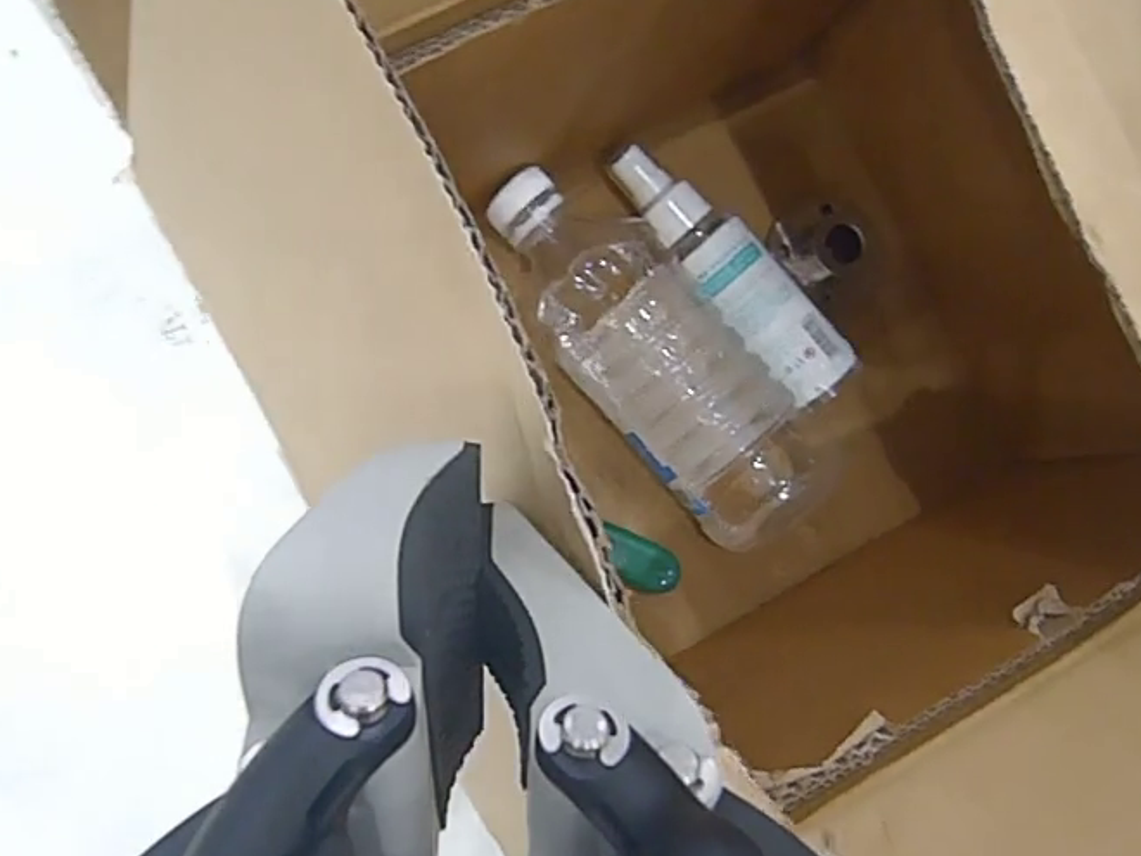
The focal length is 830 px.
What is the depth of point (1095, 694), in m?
0.23
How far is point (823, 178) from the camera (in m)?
0.39
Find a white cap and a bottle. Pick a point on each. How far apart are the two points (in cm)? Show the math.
White cap: pixel (671, 204), depth ~ 35.2 cm
Bottle: pixel (624, 325), depth ~ 33.5 cm
Gap across the image ~ 6.1 cm
Depth gap = 35.2 - 33.5 = 1.7 cm
Distance = sqrt(gap across the image**2 + depth gap**2) = sqrt(6.1**2 + 1.7**2) = 6.3 cm
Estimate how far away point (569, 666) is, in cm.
10.0
